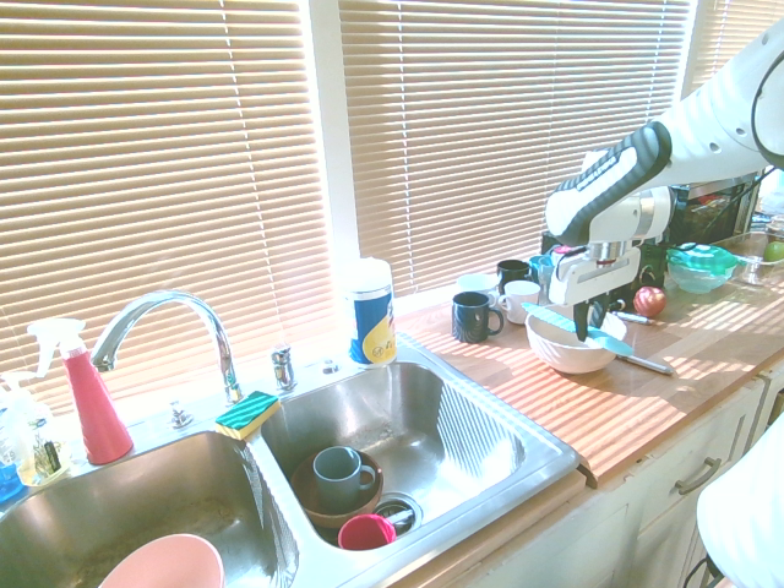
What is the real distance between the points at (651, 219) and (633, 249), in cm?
18.1
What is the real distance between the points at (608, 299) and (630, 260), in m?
0.080
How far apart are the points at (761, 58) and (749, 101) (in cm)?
3.5
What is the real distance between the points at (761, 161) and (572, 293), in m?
0.374
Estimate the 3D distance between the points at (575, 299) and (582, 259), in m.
0.070
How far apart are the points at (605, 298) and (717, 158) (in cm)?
42.6
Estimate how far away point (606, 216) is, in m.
0.683
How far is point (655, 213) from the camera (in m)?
0.687
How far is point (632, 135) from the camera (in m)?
0.554
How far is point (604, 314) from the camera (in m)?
0.905
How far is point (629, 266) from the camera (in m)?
0.883
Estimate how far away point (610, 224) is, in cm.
68.9
